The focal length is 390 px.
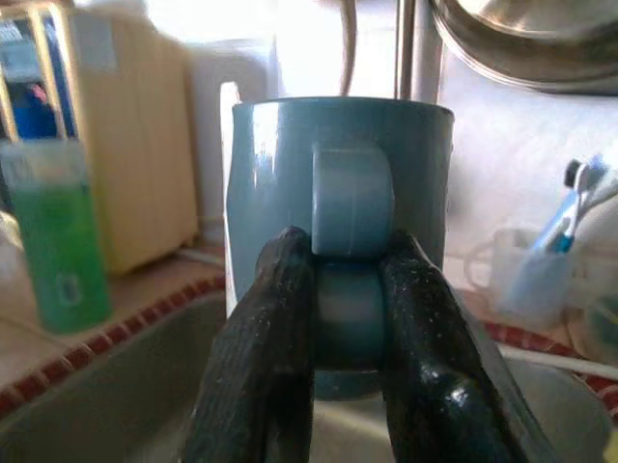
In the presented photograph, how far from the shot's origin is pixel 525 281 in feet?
1.133

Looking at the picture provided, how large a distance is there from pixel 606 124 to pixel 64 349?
51.4 centimetres

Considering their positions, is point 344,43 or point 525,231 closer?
point 344,43

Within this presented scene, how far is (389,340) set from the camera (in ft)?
0.239

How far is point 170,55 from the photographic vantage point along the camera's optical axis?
1.532ft

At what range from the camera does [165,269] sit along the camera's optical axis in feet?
1.585

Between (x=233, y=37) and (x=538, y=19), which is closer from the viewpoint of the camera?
(x=538, y=19)

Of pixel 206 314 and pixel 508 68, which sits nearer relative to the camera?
pixel 508 68

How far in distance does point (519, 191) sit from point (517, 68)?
4.75 inches

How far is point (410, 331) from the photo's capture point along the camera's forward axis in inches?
2.50

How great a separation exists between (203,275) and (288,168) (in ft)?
1.292

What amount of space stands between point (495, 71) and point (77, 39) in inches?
15.14

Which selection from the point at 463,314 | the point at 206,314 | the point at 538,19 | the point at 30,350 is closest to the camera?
the point at 463,314

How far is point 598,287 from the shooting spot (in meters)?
0.298

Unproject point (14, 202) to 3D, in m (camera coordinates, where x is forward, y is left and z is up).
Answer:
(0.311, 0.236, 0.019)

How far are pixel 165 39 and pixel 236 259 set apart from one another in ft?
1.397

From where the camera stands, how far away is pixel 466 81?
14.89 inches

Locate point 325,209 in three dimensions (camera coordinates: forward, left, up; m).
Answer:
(0.079, -0.004, 0.003)

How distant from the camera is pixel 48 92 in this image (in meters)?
0.371

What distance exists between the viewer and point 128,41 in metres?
0.407

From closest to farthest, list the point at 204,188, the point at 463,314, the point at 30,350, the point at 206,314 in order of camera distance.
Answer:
the point at 463,314 < the point at 30,350 < the point at 206,314 < the point at 204,188

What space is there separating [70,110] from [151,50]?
123mm

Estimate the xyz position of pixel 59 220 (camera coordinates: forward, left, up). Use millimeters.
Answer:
(323, 208, 5)
